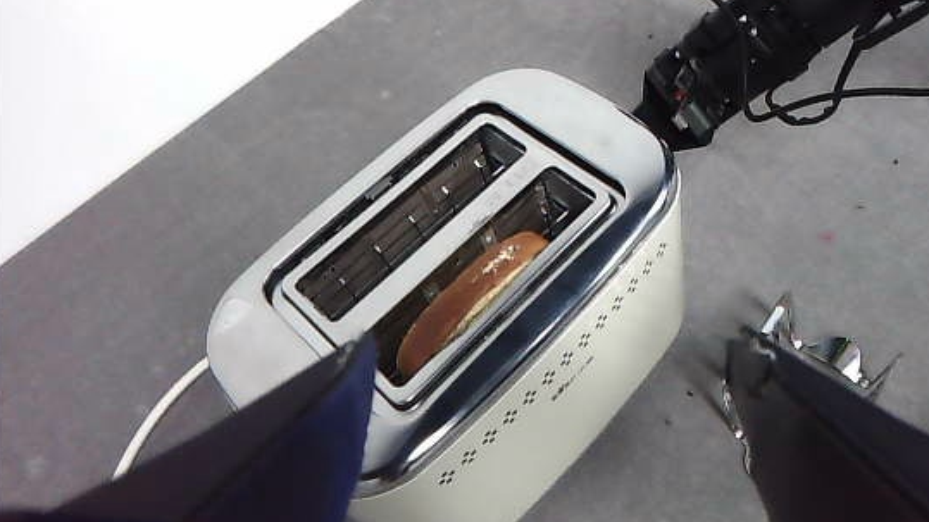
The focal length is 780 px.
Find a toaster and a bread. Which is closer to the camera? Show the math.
Toaster: at (528, 154), depth ≈ 43.6 cm
Bread: at (455, 309), depth ≈ 38.6 cm
Depths: 38.6 < 43.6
Closer: bread
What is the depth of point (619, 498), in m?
0.492
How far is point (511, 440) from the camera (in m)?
0.398
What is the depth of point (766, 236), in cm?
58.7
